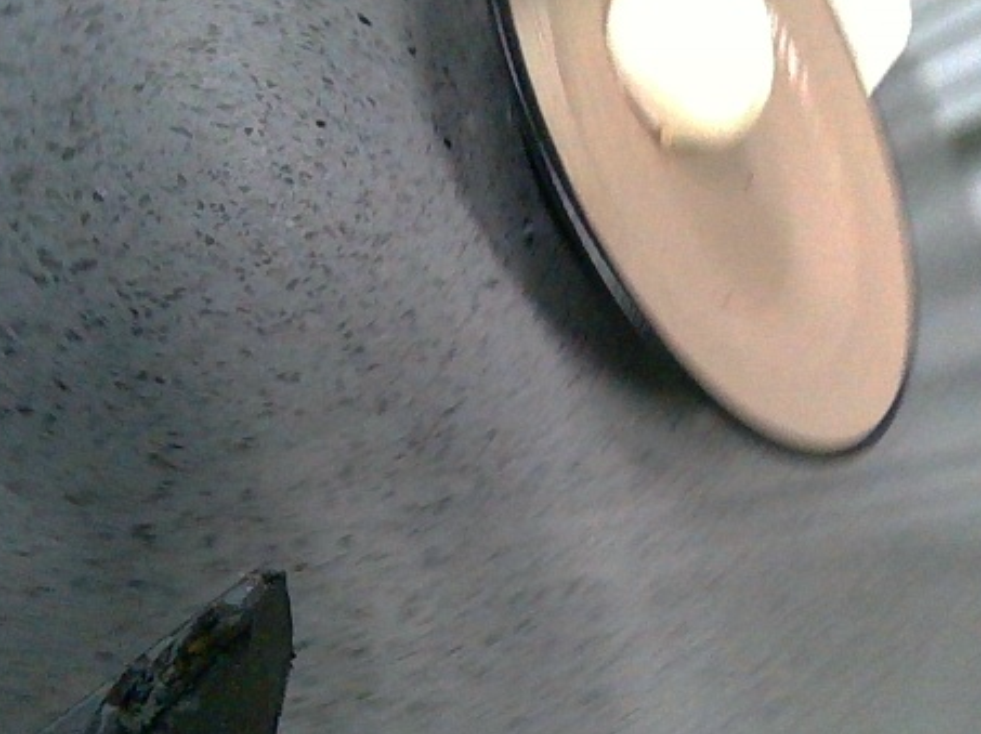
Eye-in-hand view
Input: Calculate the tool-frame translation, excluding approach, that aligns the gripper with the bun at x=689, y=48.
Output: The sideways and vertical offset from the gripper's axis to the bun at x=689, y=48 is 3.0 cm right and 3.5 cm up.
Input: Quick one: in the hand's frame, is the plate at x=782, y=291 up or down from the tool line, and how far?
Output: In the gripper frame, the vertical correction needed to align with the plate at x=782, y=291 is 5.3 cm down.
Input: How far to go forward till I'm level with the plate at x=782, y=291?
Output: The plate at x=782, y=291 is 22.3 cm ahead.
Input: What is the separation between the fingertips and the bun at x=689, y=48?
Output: The fingertips are 19.6 cm from the bun at x=689, y=48.
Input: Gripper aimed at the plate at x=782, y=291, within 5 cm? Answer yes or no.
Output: no
